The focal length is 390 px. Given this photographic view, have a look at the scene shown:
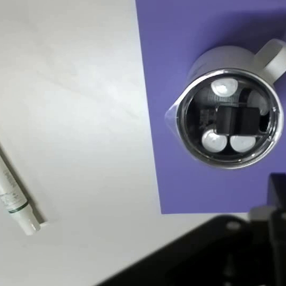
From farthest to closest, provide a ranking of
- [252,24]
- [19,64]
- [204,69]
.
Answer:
[19,64]
[252,24]
[204,69]

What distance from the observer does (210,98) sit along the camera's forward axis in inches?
12.49

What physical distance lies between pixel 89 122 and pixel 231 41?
0.579 feet

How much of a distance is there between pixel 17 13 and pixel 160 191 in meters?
0.23

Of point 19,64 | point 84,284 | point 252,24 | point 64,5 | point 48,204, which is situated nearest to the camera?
point 252,24

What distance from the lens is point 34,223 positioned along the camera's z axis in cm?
50.1

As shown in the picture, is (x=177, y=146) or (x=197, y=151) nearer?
(x=197, y=151)

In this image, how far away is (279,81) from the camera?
0.39 m

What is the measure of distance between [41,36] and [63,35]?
22 mm

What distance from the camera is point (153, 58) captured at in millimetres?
403

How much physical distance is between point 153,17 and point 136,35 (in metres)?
0.03

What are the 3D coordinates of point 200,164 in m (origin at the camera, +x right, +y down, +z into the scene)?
(0.065, 0.025, 0.443)

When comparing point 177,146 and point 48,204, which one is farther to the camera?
point 48,204

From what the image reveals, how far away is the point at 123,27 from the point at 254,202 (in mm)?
244

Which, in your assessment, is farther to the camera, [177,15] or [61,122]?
[61,122]

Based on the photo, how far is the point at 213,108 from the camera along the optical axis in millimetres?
319

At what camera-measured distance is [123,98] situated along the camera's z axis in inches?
16.80

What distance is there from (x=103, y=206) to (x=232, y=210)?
158 mm

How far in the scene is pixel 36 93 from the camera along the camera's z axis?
442 mm

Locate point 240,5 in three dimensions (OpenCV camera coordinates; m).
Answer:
(0.092, -0.131, 0.365)

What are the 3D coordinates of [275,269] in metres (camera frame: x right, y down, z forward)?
(0.032, 0.030, 0.089)

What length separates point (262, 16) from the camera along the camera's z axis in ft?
1.20

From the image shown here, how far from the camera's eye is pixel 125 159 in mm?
457
